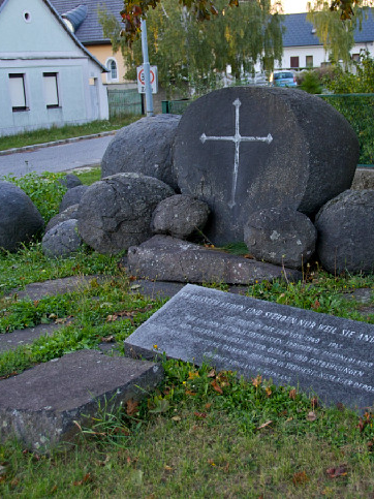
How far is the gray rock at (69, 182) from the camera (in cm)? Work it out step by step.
Opposite edges: (60, 183), (79, 178)
Physical size ≈ 31.9 cm
Size in pixels = √((79 - 60)² + (183 - 178)²) = 20 px
Focal length ≈ 680 px
Distance = focal length · physical size / size in pixels = 680 · 31.9 / 20 = 1084.6 cm
